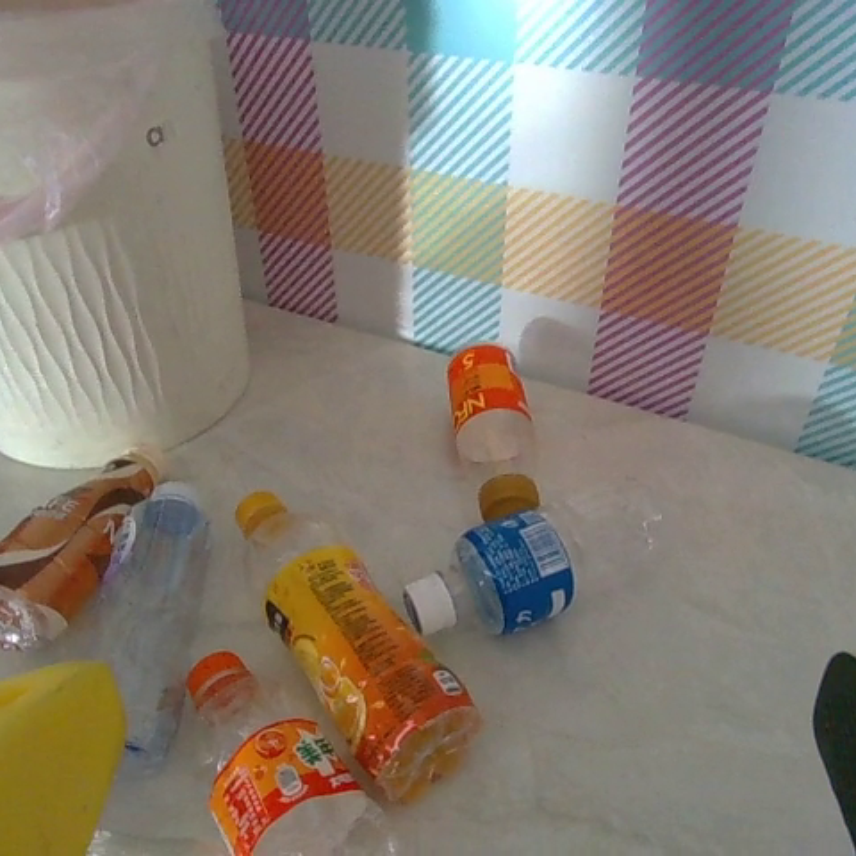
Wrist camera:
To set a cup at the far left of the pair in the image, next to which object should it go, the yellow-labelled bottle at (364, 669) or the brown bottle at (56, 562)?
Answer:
the brown bottle
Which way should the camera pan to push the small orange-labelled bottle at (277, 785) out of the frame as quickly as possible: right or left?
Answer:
right
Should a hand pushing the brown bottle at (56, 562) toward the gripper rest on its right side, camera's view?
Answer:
no
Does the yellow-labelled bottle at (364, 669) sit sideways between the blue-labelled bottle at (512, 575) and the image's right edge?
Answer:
no
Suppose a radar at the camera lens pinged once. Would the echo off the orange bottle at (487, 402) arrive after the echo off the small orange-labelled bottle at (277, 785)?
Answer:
yes
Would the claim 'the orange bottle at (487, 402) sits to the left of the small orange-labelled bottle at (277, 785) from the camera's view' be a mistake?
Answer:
yes
